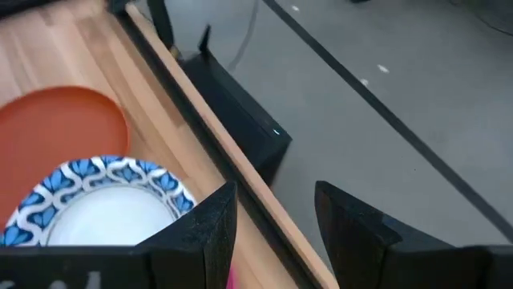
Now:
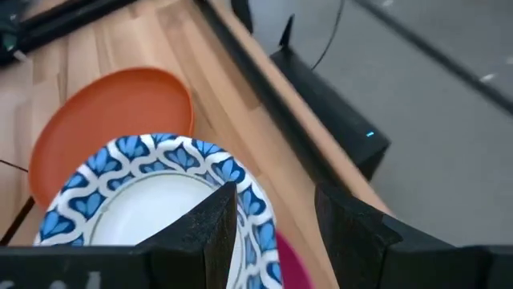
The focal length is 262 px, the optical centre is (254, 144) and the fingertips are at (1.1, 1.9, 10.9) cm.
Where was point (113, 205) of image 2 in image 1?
[65, 215]
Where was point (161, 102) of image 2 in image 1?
[95, 121]
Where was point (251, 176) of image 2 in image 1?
[181, 182]
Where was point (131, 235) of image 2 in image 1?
[84, 239]
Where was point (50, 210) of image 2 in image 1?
[10, 226]
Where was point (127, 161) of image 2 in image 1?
[79, 179]
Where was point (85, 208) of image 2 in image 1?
[41, 220]
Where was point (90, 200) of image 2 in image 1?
[45, 213]
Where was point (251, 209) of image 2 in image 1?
[183, 208]
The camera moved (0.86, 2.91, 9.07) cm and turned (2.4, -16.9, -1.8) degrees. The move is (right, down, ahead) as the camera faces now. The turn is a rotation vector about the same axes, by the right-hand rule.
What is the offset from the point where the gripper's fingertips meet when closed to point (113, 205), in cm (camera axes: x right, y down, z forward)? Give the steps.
Same point in image 1: (65, 215)
Lens distortion: small
Without the rotation = (65, 215) rotated by (-2.4, 16.9, 1.8) degrees = (161, 212)
Shift in x = 161 - 113 = 48 px
Pixels from centre = 161 - 254 = -93 px
Depth = (focal length * move right - pixels from centre * move ahead) / shift = (262 * 0.86 - (-93) * 9.07) / 48 = (225.32 - (-843.51)) / 48 = 1068.83 / 48 = 22.3 cm
Right of the camera = (x - centre x) * depth / focal length = (113 - 254) * 22.3 / 262 = -12.0 cm
Down from the camera = (y - centre y) * depth / focal length = (205 - 144) * 22.3 / 262 = 5.2 cm
Offset = (right, down, depth) - fingertips = (-12.0, 5.2, 22.3) - (1.1, 1.9, 10.9) = (-13.1, 3.3, 11.4) cm
Would closing now pinch that exact spot? no
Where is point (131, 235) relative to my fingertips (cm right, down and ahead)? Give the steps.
Same point in image 1: (84, 239)
Lens distortion: small
Without the rotation = (84, 239) rotated by (-2.4, 16.9, 1.8) degrees = (174, 235)
Shift in x = 174 - 131 = 43 px
Pixels from centre = 174 - 254 = -80 px
Depth = (focal length * move right - pixels from centre * move ahead) / shift = (262 * 0.86 - (-80) * 9.07) / 43 = (225.32 - (-725.6)) / 43 = 950.92 / 43 = 22.1 cm
Right of the camera = (x - centre x) * depth / focal length = (131 - 254) * 22.1 / 262 = -10.4 cm
Down from the camera = (y - centre y) * depth / focal length = (235 - 144) * 22.1 / 262 = 7.7 cm
Offset = (right, down, depth) - fingertips = (-10.4, 7.7, 22.1) - (1.1, 1.9, 10.9) = (-11.5, 5.8, 11.2) cm
Would closing now pinch that exact spot? no
